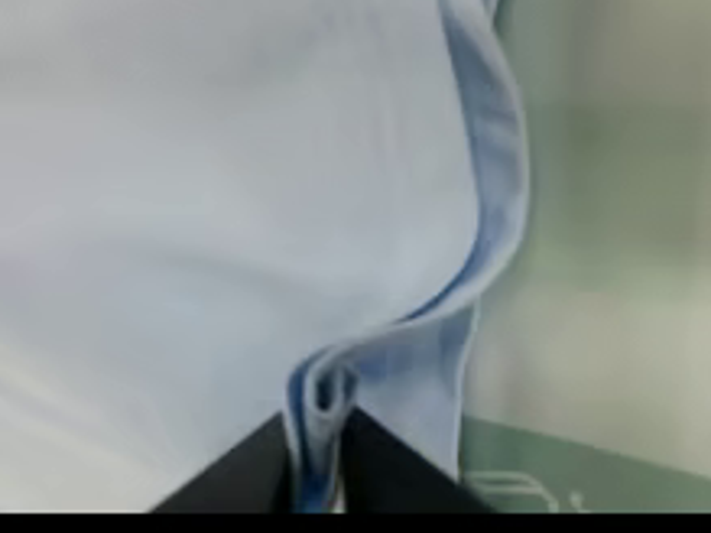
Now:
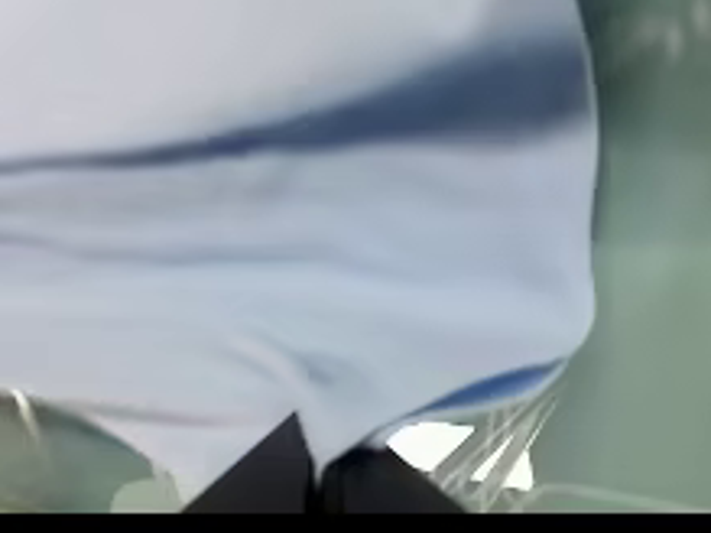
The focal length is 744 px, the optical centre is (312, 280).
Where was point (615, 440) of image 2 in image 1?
out of view
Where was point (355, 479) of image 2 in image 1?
on the gripper
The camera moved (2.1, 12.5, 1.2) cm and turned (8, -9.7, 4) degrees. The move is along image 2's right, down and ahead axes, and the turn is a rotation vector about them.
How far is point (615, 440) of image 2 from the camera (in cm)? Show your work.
In image 1: out of view, so can't triangulate
Depth by eye ≈ 21.6 cm
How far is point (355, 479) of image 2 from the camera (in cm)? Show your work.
In image 1: it moves with the camera, so can't triangulate
Depth by eye ≈ 14.6 cm
